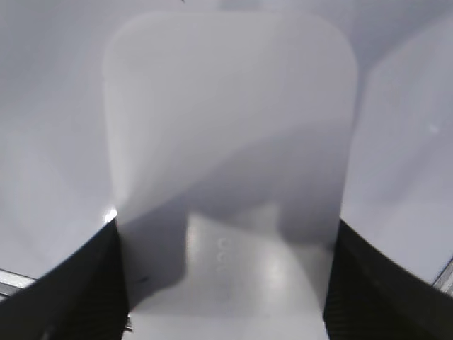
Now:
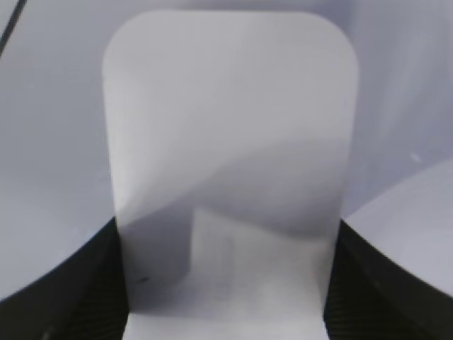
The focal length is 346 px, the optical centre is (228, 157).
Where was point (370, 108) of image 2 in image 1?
out of view
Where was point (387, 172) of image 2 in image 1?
out of view
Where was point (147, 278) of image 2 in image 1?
moved
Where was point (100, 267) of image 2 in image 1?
on the gripper
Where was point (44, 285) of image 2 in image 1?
on the gripper
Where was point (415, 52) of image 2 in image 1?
out of view
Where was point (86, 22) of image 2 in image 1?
out of view
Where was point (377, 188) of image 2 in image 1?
out of view
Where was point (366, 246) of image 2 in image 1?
on the gripper
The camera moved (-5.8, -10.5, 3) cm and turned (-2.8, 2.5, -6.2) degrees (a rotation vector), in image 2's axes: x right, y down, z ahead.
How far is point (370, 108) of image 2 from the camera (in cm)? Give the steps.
Same point in image 1: out of view, so can't triangulate
Estimated depth ≈ 11.1 cm
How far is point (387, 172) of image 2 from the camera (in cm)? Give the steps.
Same point in image 1: out of view, so can't triangulate
Estimated depth ≈ 12.1 cm
